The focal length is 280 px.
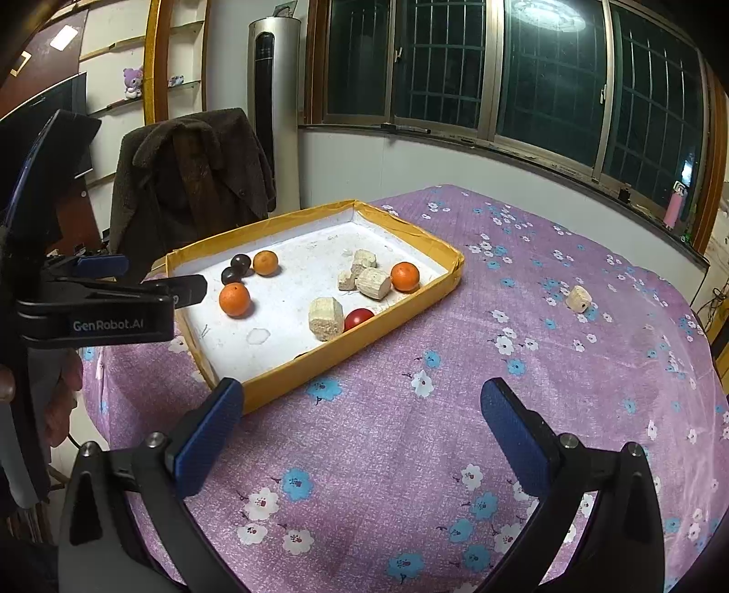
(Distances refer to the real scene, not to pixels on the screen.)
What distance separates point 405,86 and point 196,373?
1.847m

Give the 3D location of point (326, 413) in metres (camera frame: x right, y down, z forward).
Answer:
(-0.026, 0.084, 0.198)

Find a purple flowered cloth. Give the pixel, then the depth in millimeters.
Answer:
(410,434), 187 millimeters

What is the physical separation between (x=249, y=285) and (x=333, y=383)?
160 millimetres

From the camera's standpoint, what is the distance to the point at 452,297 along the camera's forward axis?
0.319m

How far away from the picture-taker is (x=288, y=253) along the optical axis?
0.364 meters

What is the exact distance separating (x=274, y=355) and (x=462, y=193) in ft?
2.072

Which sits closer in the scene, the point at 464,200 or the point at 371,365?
the point at 371,365

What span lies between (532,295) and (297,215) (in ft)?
1.137

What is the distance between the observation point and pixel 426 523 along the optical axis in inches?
5.18

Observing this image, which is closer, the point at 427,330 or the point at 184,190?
the point at 427,330

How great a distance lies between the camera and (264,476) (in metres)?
0.152

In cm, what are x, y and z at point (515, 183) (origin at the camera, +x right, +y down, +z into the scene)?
(72.4, -55.2, 109.5)

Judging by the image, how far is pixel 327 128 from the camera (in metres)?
1.645

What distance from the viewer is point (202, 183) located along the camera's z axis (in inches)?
30.68

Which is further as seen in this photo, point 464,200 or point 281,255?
point 464,200

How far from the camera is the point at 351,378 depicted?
0.740ft

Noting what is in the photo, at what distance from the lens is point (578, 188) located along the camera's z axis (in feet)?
2.919
